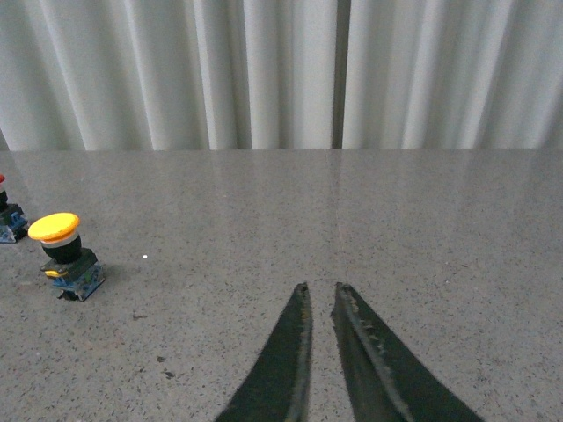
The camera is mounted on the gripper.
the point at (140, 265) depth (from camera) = 37.7 cm
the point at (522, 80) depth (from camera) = 65.0 cm
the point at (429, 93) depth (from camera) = 64.7 cm
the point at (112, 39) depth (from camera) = 65.1 cm
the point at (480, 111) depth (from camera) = 65.7 cm
